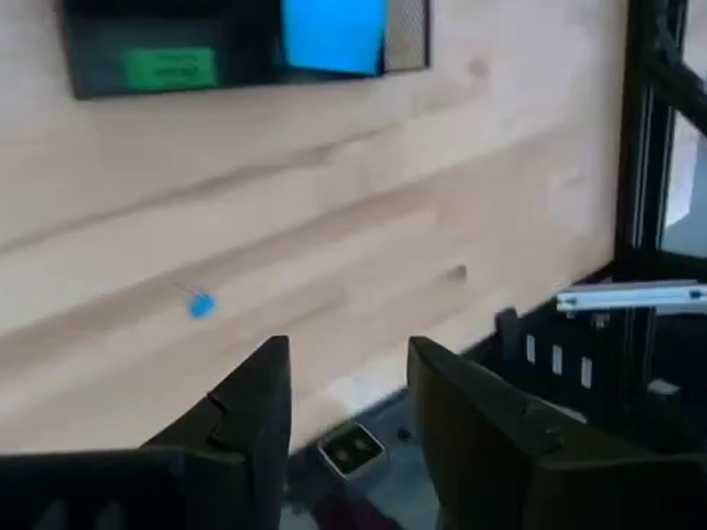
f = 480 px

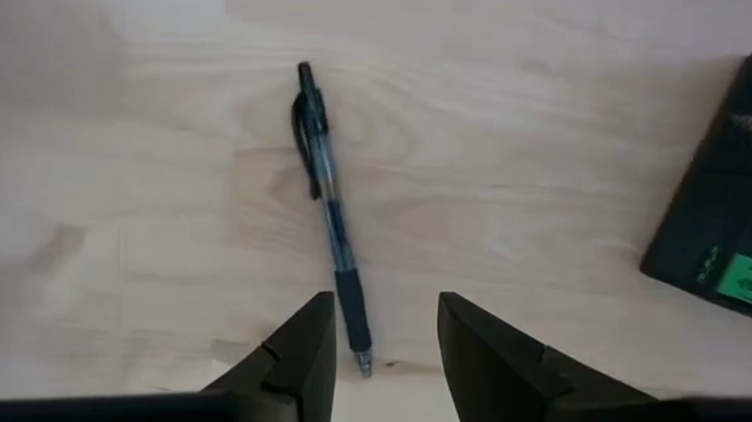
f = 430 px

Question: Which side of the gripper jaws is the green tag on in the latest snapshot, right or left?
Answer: right

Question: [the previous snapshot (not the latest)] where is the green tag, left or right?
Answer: left

